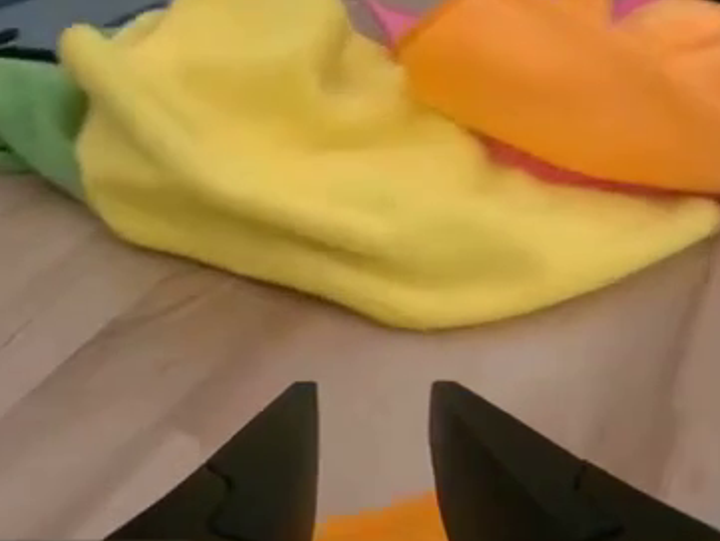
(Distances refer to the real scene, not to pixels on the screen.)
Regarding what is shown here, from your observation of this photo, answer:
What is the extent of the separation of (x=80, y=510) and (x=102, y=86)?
0.151 m

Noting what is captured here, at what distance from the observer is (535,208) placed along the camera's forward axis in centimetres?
26.9

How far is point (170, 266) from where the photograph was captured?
0.260 meters

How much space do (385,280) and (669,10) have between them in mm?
253

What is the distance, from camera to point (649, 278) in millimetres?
267

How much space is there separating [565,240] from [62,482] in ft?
0.632

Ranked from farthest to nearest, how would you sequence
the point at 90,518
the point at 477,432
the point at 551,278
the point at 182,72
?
the point at 182,72, the point at 551,278, the point at 90,518, the point at 477,432

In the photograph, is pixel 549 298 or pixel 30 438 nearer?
pixel 30 438

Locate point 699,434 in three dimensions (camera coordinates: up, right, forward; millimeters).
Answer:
(-52, 108, 209)

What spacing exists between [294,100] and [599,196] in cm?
13.9

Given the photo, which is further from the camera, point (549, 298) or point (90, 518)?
point (549, 298)

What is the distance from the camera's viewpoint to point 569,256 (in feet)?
0.806

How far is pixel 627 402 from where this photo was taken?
0.715 feet

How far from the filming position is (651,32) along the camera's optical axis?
0.345 metres

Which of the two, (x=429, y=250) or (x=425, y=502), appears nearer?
(x=425, y=502)

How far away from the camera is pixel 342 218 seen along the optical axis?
0.235 meters

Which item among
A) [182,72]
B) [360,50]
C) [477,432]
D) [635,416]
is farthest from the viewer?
[360,50]

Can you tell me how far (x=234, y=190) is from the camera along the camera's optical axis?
9.12 inches

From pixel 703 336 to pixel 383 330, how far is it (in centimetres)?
11.7

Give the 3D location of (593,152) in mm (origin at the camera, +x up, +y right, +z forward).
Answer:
(50, 99, 283)

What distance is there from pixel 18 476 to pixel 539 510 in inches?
6.82

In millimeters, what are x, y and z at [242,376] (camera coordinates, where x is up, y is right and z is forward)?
(-36, -40, 219)

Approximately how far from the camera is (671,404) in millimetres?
218
